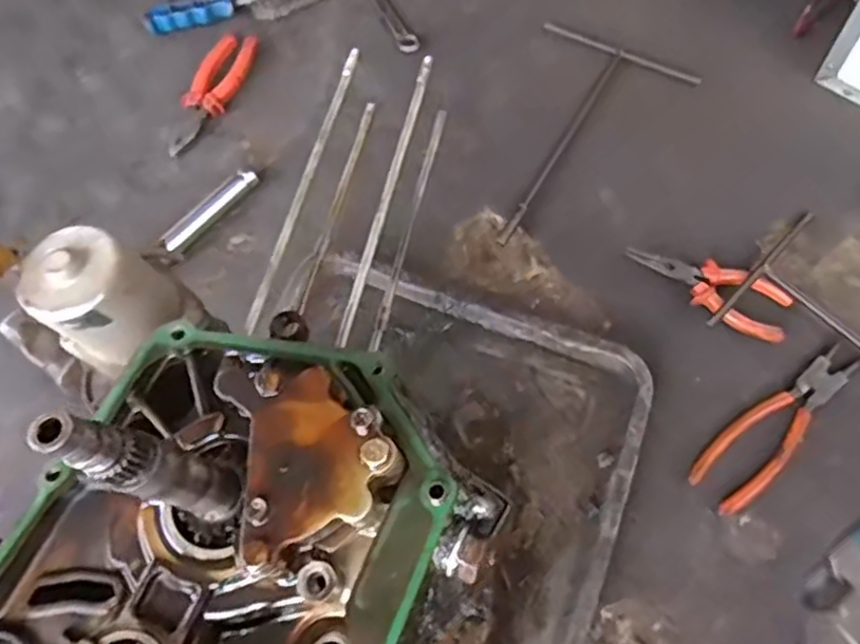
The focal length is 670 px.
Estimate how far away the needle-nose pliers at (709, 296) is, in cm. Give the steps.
Edge pixels: (626, 249), (783, 338)
Physical span parallel to the image plane ≈ 17.2 cm
Span in the image = √((783 - 626)² + (338 - 249)²) = 180 px
Distance from the camera = focal length · physical span / span in the image = 670 · 17.2 / 180 = 64.0 cm
